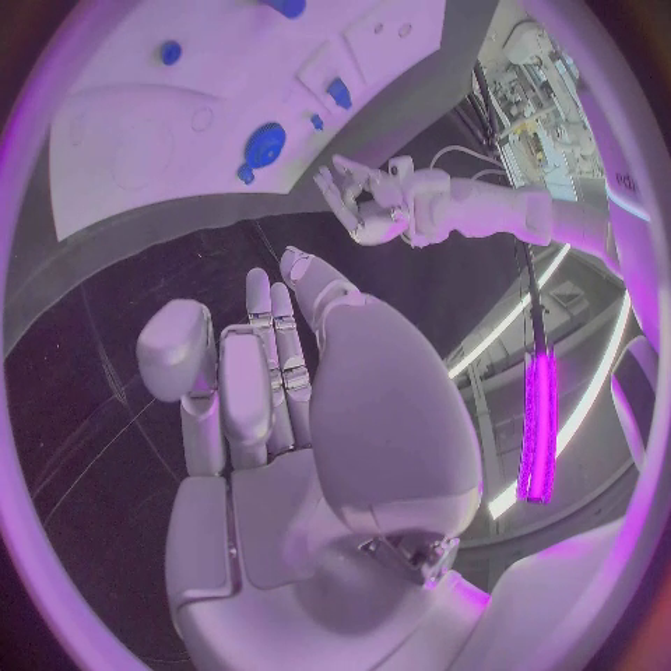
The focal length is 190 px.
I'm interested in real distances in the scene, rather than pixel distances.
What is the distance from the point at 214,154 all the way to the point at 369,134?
38.2 centimetres

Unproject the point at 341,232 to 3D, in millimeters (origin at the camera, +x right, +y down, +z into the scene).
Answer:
(59, -387, 840)

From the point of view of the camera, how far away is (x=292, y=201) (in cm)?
41.4

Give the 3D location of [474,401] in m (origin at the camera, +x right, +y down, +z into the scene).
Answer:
(1.996, 0.732, 2.086)

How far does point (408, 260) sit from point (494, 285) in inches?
25.81

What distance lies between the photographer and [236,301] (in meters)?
0.755

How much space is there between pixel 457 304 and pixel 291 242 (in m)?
0.990

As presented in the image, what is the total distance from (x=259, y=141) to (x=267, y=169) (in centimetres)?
7.6

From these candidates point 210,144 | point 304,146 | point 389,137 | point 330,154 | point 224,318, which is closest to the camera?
point 210,144

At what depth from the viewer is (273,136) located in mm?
183

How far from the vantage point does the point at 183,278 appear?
58.7 cm

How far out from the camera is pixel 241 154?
188mm

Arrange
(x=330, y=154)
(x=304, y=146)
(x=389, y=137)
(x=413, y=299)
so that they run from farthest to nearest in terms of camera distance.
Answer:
1. (x=413, y=299)
2. (x=389, y=137)
3. (x=330, y=154)
4. (x=304, y=146)

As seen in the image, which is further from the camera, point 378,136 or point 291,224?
point 291,224

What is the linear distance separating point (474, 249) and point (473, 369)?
1988 millimetres

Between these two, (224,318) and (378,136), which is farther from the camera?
(224,318)

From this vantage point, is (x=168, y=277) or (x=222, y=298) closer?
(x=168, y=277)

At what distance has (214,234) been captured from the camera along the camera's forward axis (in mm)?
686

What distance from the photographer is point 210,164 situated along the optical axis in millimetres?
165

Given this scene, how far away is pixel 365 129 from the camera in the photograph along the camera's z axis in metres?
0.325

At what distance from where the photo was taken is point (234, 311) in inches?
29.22

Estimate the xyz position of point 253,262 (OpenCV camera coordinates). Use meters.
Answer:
(-0.357, -0.278, 0.828)

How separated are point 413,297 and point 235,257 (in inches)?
36.42
